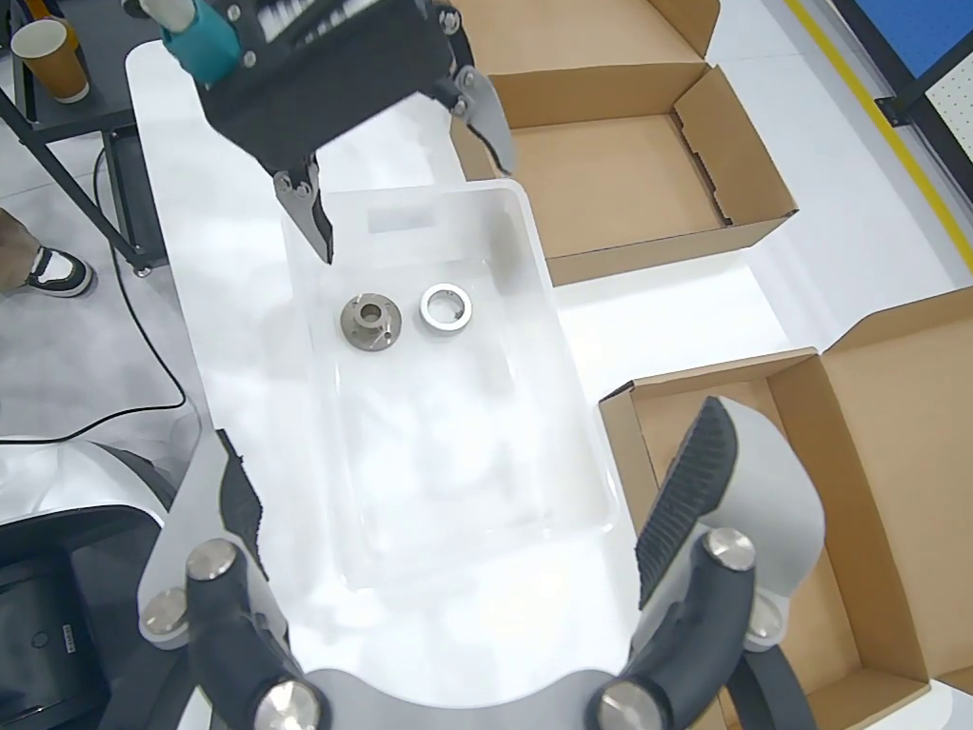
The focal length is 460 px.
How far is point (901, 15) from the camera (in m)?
1.281
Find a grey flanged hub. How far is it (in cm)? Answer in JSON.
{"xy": [367, 324], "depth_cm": 41.3}
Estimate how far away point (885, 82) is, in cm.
154.1
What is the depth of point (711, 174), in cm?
53.7
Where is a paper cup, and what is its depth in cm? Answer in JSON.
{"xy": [49, 59], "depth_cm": 58.8}
